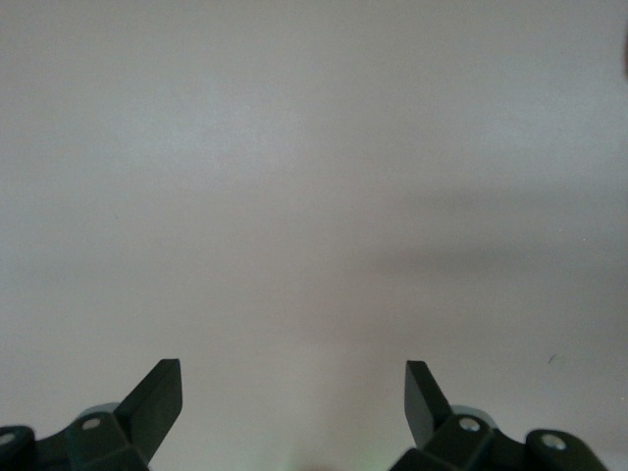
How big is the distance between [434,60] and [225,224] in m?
0.399

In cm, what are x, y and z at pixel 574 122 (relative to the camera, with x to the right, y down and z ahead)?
(37.5, -17.1, 54.8)

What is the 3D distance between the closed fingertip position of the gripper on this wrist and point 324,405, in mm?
554

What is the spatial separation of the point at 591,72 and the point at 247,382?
0.719 meters

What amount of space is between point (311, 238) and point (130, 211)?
300 mm

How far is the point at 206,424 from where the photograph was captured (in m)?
0.691

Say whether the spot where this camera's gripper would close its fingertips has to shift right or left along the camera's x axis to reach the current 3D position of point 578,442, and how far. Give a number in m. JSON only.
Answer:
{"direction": "right", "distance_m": 0.078}

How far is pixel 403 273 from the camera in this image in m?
0.609

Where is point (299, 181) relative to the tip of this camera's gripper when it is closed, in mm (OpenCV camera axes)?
(-17, -153, 425)

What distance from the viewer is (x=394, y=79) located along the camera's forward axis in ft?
1.811

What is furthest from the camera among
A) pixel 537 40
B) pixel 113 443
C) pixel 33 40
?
pixel 33 40

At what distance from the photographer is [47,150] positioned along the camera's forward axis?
23.87 inches

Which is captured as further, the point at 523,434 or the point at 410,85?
the point at 523,434

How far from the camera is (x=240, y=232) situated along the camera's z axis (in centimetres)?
61.3

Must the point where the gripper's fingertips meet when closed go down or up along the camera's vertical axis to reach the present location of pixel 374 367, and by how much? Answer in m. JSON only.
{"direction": "down", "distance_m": 0.155}

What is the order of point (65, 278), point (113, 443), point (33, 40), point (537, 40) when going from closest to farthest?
point (113, 443) < point (537, 40) < point (33, 40) < point (65, 278)

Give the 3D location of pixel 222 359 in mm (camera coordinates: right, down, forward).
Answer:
(-166, 209, 662)

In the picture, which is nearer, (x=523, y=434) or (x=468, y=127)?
(x=468, y=127)

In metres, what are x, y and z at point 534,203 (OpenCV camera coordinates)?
(0.331, -0.055, 0.575)

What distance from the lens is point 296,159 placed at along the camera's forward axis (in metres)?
0.583

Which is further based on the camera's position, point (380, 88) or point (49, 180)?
point (49, 180)

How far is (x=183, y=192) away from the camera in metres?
0.606

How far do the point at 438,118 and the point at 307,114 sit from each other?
0.193m

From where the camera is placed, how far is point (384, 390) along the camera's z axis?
25.74 inches

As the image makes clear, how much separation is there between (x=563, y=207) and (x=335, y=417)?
51.0 cm

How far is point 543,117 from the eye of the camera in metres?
0.550

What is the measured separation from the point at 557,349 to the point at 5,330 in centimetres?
95.8
